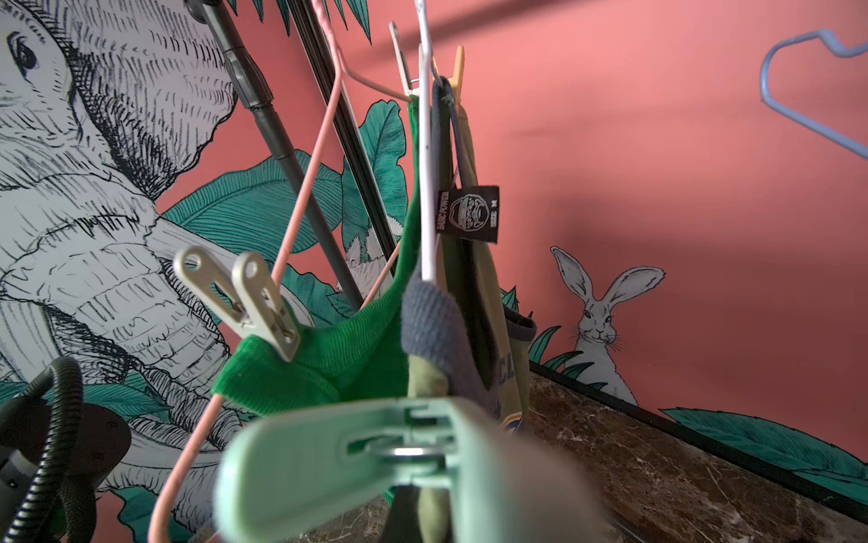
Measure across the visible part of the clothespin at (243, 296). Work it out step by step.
Actual size ≈ 2.8 cm
Opposite edges: (222, 320), (268, 270)
Size in pixels = √((268 − 222)² + (320 − 270)²) = 68 px
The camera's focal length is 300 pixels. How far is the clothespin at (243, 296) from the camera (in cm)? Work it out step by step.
Distance from the camera = focal length × actual size ÷ size in pixels = 300 × 2.8 ÷ 68 = 12.4 cm
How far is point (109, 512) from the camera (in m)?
0.533
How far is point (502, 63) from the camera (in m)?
0.431
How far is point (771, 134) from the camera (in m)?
0.306
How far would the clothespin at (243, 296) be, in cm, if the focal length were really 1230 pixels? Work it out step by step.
Distance from the camera = focal length × actual size ÷ size in pixels = 1230 × 2.8 ÷ 68 = 50.6 cm
